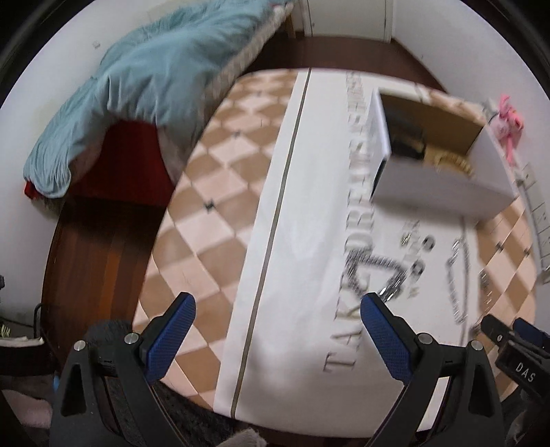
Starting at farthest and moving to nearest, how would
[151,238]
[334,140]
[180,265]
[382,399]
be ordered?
1. [151,238]
2. [334,140]
3. [180,265]
4. [382,399]

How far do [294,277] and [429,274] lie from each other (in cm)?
14.1

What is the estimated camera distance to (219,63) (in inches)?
14.59

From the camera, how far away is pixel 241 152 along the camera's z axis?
0.264 meters

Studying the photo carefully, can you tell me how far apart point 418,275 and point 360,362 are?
0.100m

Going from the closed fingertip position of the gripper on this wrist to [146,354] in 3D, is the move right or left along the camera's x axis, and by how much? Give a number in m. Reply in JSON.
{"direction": "left", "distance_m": 0.048}

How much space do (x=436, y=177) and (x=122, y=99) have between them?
47.2cm

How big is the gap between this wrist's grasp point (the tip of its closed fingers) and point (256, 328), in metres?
0.075

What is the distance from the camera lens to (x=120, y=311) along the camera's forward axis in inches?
26.61

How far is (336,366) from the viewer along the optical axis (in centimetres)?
15.6

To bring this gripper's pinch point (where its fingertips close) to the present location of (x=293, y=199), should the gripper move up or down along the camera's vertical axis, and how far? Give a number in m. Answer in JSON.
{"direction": "up", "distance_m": 0.071}

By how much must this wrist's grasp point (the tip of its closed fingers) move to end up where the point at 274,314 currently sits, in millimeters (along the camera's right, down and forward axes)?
(-1, 39, 53)

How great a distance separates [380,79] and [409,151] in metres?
0.230

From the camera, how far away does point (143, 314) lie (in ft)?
0.660

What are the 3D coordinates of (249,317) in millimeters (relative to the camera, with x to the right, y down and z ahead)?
(-25, 78, 186)

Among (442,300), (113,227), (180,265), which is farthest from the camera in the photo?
(113,227)

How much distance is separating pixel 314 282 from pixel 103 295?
40.31 inches

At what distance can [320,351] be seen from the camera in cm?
16.4

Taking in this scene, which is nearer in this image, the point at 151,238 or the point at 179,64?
the point at 179,64

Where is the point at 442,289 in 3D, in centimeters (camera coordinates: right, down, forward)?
(17.0, 5.7, 16.0)

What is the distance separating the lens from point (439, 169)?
0.132 metres

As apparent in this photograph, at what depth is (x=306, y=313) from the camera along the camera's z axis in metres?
0.179

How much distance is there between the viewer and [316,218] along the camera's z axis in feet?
0.696

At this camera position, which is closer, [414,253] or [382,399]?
[382,399]

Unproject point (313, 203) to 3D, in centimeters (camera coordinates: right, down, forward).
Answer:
(3.9, -3.2, 21.9)

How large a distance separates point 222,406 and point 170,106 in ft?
1.402
